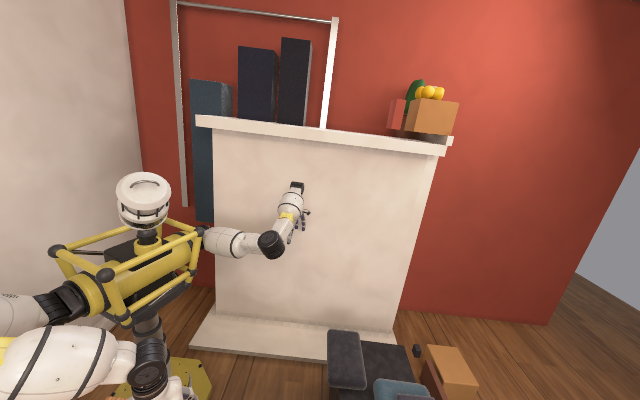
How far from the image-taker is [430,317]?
246.7 cm

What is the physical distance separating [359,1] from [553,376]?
3.335 m

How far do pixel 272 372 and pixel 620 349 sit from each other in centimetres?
336.7

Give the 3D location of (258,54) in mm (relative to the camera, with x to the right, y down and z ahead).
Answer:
(-428, -1013, 1669)

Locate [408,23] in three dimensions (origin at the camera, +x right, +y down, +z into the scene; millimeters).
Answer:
(643, -1283, 1742)

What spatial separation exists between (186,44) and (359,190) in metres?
1.713

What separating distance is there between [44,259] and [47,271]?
8.3 centimetres

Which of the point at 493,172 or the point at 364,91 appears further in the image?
the point at 493,172

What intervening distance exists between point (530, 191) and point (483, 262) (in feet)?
2.506

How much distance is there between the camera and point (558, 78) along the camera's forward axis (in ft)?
5.994

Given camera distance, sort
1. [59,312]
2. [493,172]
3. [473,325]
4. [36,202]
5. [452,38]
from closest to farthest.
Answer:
[59,312] < [36,202] < [452,38] < [493,172] < [473,325]

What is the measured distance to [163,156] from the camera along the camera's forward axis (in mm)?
2088

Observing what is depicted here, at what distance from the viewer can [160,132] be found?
2.025 m

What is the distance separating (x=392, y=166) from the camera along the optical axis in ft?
5.530

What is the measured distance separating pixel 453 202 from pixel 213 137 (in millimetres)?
2047

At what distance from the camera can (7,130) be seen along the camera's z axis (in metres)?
1.192

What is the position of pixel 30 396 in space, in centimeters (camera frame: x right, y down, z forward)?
(-56.6, 38.4, 46.8)

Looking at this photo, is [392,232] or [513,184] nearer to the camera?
[392,232]

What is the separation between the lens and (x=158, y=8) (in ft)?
5.749

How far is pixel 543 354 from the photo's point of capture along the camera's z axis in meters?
2.191

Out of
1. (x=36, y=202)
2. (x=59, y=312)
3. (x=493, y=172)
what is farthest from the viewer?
(x=493, y=172)

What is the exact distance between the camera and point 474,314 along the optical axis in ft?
8.275
